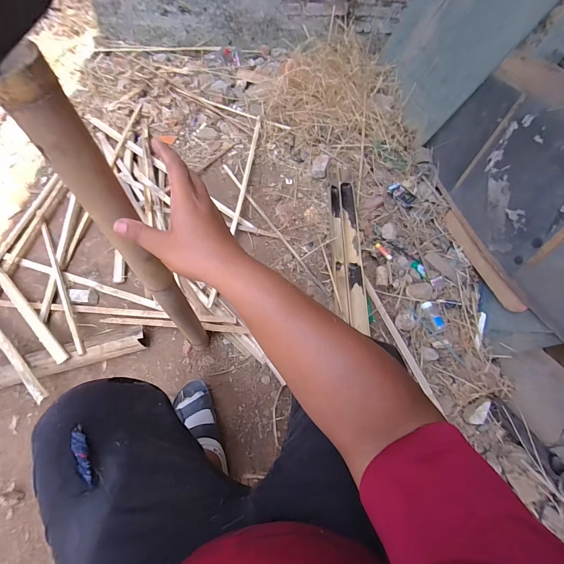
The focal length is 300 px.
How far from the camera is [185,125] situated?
4.507ft

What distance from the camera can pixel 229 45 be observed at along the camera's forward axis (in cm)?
170.5

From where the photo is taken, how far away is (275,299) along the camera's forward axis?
0.932 ft

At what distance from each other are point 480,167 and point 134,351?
122.3 centimetres

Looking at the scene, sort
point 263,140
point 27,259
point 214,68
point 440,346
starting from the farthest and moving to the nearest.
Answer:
1. point 214,68
2. point 263,140
3. point 27,259
4. point 440,346

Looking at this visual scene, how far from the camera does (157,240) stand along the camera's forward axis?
1.003 ft

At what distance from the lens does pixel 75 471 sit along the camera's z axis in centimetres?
36.1

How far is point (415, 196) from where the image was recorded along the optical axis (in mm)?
1161

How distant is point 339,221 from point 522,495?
35.76 inches

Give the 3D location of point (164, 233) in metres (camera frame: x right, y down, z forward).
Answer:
(-0.120, -0.050, 0.308)

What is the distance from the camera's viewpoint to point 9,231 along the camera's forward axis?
1.070 meters

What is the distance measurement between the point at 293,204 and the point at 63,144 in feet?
3.225

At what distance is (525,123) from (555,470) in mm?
933

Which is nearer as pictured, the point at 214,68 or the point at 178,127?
the point at 178,127

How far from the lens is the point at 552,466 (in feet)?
2.507

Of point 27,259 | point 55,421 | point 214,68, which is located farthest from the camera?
point 214,68

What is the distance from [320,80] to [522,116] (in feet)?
2.660

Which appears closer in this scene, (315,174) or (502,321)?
(502,321)

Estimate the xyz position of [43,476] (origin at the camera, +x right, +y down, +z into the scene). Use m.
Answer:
(-0.294, 0.239, 0.372)

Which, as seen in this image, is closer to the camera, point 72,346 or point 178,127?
point 72,346

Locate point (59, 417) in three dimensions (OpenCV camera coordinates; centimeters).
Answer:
(-28.4, 17.3, 38.7)

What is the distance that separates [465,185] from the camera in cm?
106.9

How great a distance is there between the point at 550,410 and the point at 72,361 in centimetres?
127.2
